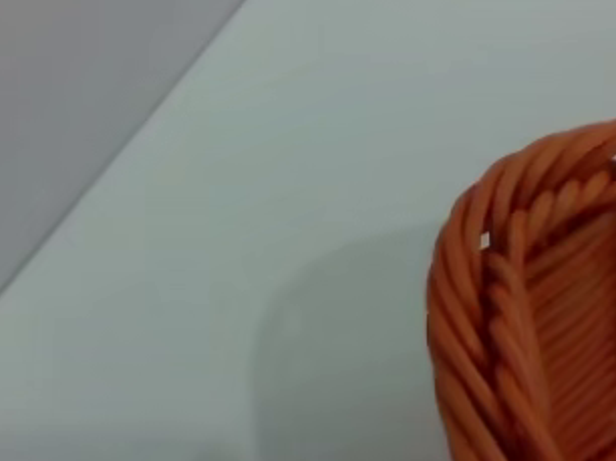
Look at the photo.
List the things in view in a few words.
Orange woven basket, pale surface, shadow
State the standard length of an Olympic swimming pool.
50 metres
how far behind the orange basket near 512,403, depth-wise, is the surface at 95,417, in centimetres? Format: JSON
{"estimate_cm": 10}
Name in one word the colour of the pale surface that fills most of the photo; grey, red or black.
Grey
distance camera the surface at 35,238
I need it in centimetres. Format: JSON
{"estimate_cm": 33}
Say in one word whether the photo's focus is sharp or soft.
Soft
